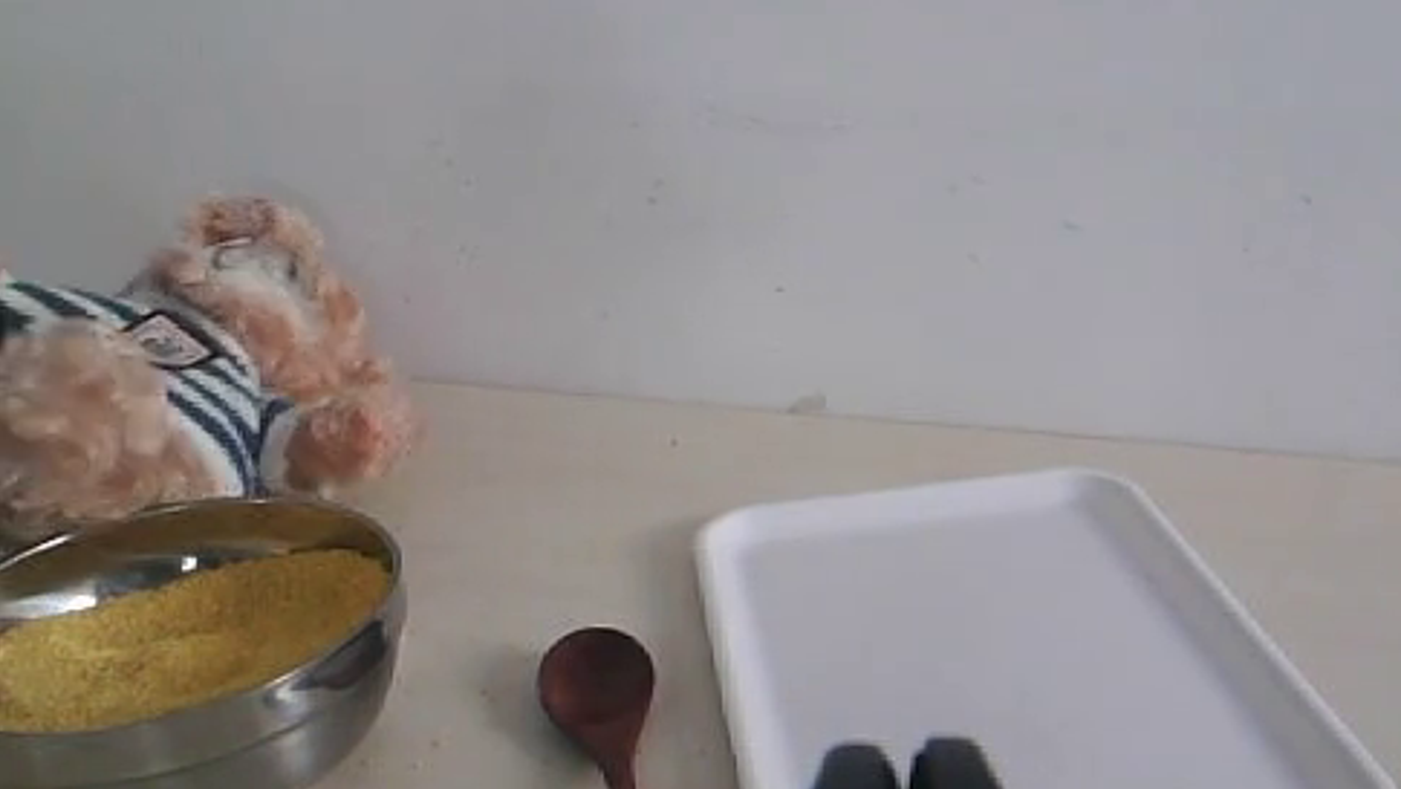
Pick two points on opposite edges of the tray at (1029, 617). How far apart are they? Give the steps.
Actual span ~ 20.1 cm
Opposite edges: (732, 732), (1291, 665)
Apparent span = sqrt((1291 - 732)**2 + (732 - 665)**2) = 563 px
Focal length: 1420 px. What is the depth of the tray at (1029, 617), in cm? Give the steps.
Distance = focal length * actual span / apparent span = 1420 * 20.1 / 563 = 50.7 cm
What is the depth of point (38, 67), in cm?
74.6
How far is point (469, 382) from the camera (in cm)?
78.2
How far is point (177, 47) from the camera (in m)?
0.723
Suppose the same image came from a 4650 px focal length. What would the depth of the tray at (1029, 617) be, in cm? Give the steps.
Distance = focal length * actual span / apparent span = 4650 * 20.1 / 563 = 166.0 cm
